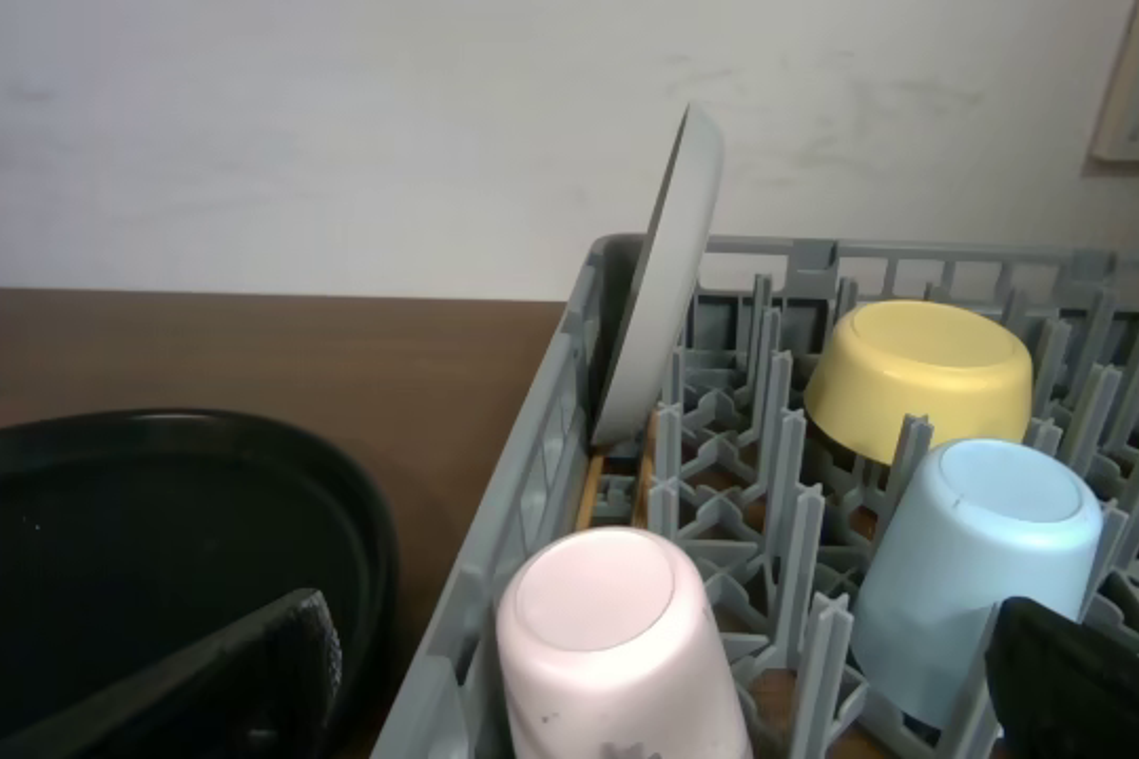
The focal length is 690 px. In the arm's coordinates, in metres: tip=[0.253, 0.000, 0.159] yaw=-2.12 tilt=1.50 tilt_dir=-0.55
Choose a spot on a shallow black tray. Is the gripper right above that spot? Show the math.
Shallow black tray: at (174, 515)
Where the gripper would land: below the image
Error right in the image ≈ -0.262 m
Error up in the image ≈ 0.217 m
Image right, in the arm's axes = (cos(yaw), sin(yaw)) = (cos(-2.12), sin(-2.12)) = (-0.522, -0.853)
Image up, in the arm's axes = (-sin(yaw), cos(yaw)) = (0.853, -0.522)
Move = error right × image right + error up × image up = -0.262 × (-0.522, -0.853) + 0.217 × (0.853, -0.522) = (0.322, 0.110) m
New position = tip + move = (0.253, 0.000) + (0.322, 0.110) = (0.575, 0.110) m
Length of the move = √(0.322² + 0.110²) = 0.340 m
Lined up (within 0.02 m)? 0.340 ≥ 0.02, so no
